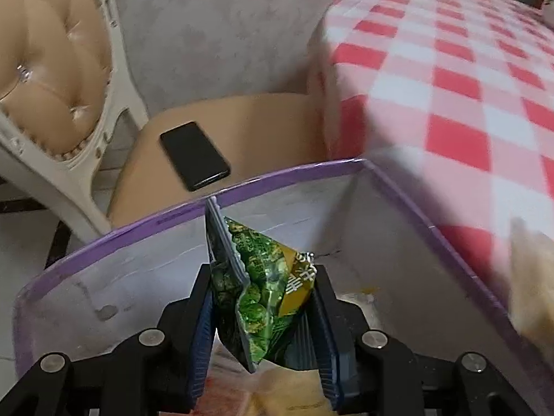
Question: What's the distance from my viewpoint to the red-and-white checked cloth @ [513, 116] in centimetres?
Answer: Roughly 25.2 centimetres

Question: Which one is closer up, the green snack packet @ [261, 280] or the padded chair @ [31, 44]?
Answer: The green snack packet

Question: open gripper how much for the black phone @ [194, 155] in centimetres?
Answer: Roughly 8.3 centimetres

Question: distance camera the black phone @ [194, 155]
In centimetres, please.
Answer: Roughly 57.1 centimetres

